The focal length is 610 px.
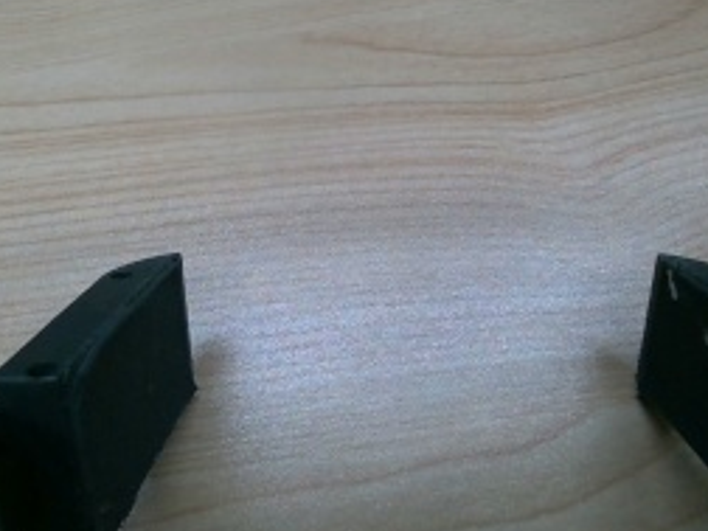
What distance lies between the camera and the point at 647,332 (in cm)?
8.7

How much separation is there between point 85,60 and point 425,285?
0.093m

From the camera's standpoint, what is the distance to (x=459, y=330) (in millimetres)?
108

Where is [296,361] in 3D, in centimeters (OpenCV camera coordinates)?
(-1.0, 1.6, 10.5)

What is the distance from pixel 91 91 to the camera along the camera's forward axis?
0.133 meters

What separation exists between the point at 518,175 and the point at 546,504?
0.205 ft

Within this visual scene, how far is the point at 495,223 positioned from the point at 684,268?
4.1cm

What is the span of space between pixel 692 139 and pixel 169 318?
0.367 ft

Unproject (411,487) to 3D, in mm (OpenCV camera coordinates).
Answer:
(9, 35, 96)

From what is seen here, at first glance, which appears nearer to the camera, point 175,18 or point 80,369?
point 80,369

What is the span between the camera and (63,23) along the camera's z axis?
0.143m

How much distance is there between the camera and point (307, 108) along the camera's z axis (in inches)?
5.17

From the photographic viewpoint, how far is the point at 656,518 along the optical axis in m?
0.094

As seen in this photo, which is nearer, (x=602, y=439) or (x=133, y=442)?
(x=133, y=442)

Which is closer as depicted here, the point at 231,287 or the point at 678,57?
the point at 231,287

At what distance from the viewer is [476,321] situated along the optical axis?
0.357ft

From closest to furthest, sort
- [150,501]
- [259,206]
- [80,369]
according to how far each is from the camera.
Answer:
[80,369] < [150,501] < [259,206]

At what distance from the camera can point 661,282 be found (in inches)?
3.35

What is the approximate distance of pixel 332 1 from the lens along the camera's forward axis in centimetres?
14.7

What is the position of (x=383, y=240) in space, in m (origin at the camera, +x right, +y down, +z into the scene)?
(0.006, -0.005, 0.116)

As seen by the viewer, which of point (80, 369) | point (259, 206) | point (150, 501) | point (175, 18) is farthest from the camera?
point (175, 18)

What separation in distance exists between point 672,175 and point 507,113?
36 millimetres

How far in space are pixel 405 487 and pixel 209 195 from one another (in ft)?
0.217
